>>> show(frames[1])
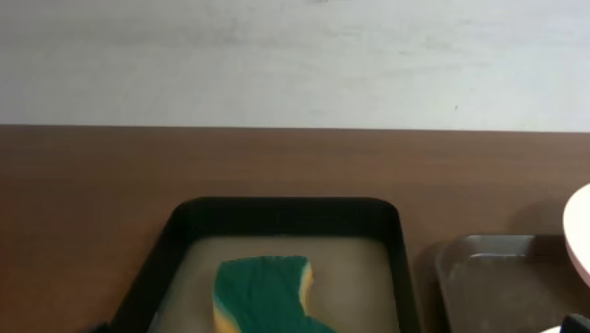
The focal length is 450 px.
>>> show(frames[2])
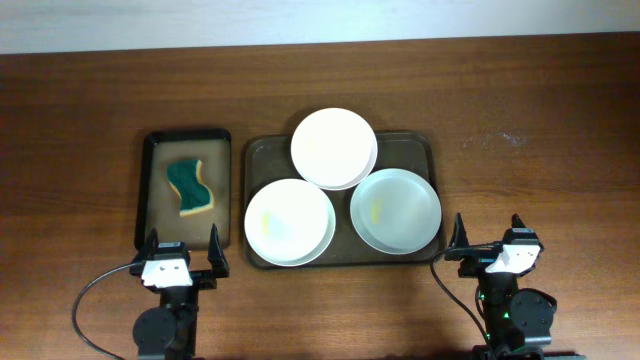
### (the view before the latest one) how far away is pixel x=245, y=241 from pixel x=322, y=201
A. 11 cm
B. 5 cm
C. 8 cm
C

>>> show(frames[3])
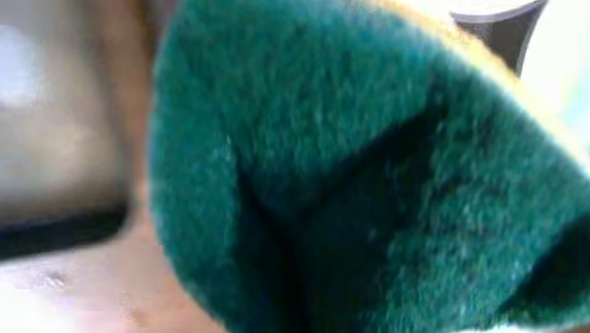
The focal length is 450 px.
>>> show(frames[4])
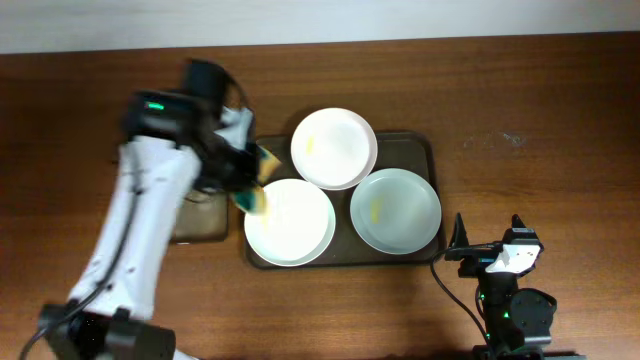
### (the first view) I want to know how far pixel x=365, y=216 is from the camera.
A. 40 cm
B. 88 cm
A

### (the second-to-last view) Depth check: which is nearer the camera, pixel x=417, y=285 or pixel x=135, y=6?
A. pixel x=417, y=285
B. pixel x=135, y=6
A

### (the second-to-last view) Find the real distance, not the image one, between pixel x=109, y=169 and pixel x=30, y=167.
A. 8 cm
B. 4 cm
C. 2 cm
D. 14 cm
B

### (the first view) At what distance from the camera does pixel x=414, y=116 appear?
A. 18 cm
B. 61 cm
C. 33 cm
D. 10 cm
B

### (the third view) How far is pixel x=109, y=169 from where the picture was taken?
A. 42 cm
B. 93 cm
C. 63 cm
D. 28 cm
D

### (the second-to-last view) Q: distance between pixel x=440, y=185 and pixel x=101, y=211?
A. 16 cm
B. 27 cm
B

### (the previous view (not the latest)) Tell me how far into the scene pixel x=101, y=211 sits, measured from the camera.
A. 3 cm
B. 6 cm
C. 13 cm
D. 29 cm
D

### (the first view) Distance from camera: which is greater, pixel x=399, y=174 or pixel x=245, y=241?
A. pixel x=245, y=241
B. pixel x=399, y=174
B

